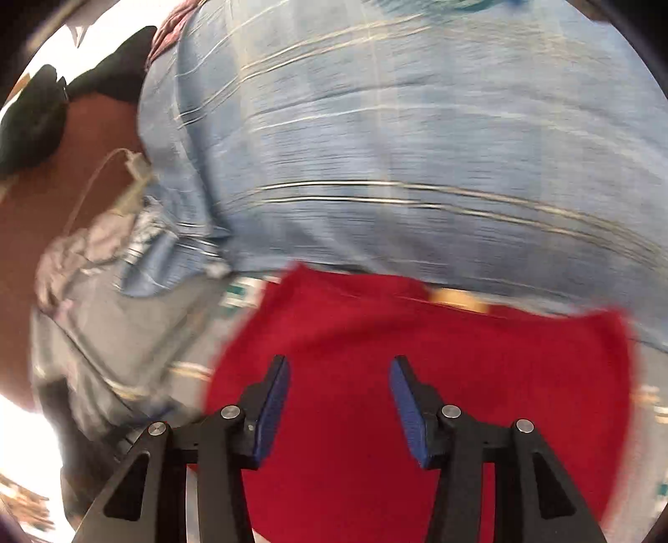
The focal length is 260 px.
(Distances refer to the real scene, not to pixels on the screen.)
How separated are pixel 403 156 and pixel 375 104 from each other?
0.05m

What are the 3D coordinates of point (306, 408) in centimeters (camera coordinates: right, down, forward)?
(-2.4, 9.4, 19.7)

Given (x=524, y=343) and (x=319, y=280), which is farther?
(x=319, y=280)

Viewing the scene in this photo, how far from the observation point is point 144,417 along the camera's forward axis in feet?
0.75

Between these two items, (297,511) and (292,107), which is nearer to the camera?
(297,511)

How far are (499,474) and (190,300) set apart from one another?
397mm

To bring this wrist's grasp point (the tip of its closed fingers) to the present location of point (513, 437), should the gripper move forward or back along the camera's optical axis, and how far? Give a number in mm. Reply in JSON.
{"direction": "back", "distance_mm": 73}

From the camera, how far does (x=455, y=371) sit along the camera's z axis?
7.47 inches

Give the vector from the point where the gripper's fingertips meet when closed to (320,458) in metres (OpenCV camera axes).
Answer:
(-0.013, 0.092, 0.042)

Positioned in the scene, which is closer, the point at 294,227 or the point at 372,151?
the point at 372,151

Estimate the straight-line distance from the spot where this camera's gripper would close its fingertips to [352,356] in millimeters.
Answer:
95

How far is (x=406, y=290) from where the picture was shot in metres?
0.26

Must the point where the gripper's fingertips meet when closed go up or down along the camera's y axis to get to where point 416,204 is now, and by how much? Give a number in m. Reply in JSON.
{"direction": "up", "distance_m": 0.112}

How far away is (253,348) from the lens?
23.0 centimetres

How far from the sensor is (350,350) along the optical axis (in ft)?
0.74

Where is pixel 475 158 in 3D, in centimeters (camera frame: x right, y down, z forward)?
(10.8, -10.5, 15.6)

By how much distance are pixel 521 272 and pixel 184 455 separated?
26.5 centimetres

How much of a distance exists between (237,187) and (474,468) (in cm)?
33.2

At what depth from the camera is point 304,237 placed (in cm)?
27.7

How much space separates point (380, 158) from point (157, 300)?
1.142 feet

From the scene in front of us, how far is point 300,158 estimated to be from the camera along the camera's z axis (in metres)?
0.23

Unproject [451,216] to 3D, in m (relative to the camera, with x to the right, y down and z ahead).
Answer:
(0.097, -0.065, 0.192)

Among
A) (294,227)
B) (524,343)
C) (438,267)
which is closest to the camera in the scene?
(524,343)

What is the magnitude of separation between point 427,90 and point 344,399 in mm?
256

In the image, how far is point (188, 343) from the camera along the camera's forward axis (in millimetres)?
314

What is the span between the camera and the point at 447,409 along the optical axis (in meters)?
0.07

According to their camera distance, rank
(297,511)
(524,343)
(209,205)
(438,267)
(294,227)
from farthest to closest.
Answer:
(209,205) > (294,227) > (438,267) > (524,343) > (297,511)
